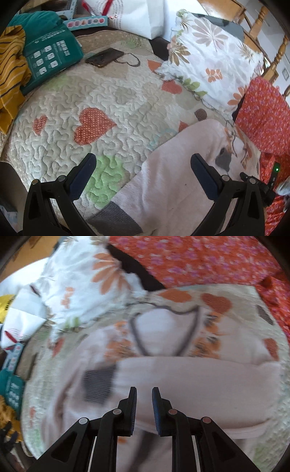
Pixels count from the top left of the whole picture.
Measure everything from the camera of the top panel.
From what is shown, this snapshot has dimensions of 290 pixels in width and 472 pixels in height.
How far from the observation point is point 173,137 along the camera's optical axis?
29.0 cm

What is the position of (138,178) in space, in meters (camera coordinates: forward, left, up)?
(0.195, 0.010, -0.109)

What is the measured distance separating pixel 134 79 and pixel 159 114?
144 mm

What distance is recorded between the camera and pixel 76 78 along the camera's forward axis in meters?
0.259

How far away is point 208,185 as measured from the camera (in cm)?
6.9

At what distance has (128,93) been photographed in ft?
1.012

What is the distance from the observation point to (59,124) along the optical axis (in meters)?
0.187

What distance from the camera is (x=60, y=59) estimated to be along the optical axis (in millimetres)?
224

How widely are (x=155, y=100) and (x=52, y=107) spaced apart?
0.289m

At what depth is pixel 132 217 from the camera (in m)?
0.148

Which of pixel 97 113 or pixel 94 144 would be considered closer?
pixel 94 144

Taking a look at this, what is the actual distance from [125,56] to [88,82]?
0.741ft

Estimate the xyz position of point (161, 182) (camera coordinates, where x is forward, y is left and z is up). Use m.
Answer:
(0.207, -0.038, -0.127)

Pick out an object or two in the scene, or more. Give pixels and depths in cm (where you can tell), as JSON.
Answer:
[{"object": "teal package", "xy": [48, 54]}, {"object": "small pale pink garment", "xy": [172, 174], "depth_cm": 22.7}, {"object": "quilt", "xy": [101, 101], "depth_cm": 26.0}, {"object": "floral pillow", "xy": [210, 60], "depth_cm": 35.3}]

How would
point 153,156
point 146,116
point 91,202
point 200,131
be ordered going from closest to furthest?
point 91,202 → point 153,156 → point 146,116 → point 200,131

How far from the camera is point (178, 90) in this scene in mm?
403

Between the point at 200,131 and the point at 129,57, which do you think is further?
the point at 129,57

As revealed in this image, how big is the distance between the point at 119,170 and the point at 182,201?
0.516 feet
